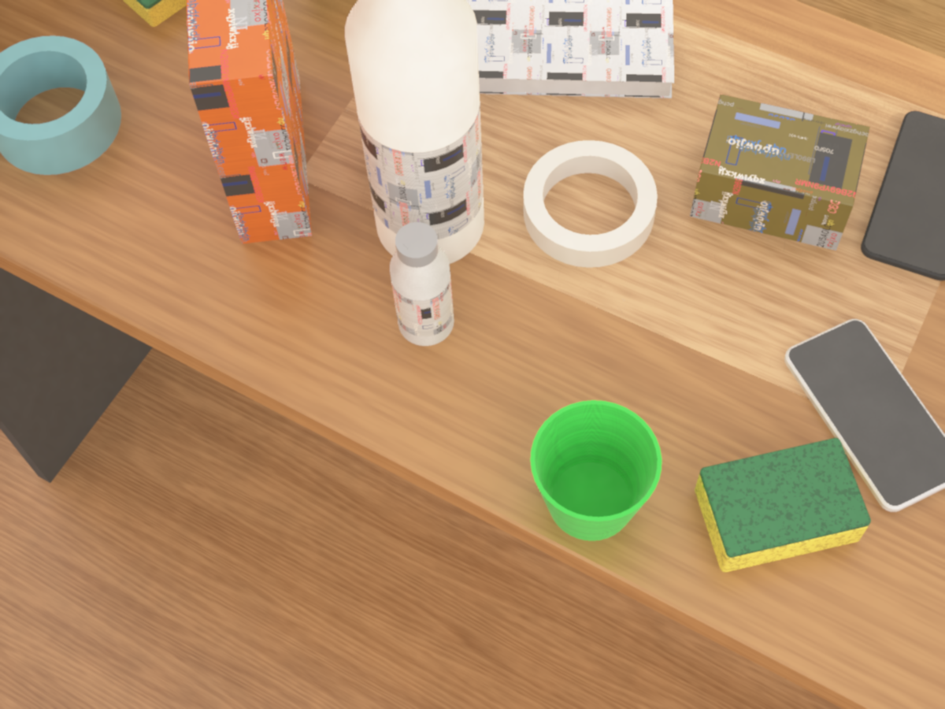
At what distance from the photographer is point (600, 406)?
958 mm

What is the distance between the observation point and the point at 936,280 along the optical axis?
1.080 m

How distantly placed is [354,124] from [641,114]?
24.3 centimetres

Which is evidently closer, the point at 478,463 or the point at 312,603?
the point at 478,463

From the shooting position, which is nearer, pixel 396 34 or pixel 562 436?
pixel 396 34

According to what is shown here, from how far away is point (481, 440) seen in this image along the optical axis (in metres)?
1.028

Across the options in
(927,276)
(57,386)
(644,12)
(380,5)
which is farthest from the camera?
(57,386)

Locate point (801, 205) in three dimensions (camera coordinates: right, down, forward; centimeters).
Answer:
(25.3, -11.5, 105.7)

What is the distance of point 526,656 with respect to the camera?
1.677 meters

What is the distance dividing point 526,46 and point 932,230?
0.368 m

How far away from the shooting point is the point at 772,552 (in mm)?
958

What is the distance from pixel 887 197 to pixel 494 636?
810 mm

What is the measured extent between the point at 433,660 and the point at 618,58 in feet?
2.708

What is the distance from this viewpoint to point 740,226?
1.105 metres

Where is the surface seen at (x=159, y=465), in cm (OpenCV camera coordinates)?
(-41.1, 14.5, 180.8)

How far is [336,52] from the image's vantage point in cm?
120.4

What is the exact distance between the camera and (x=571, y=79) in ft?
3.793
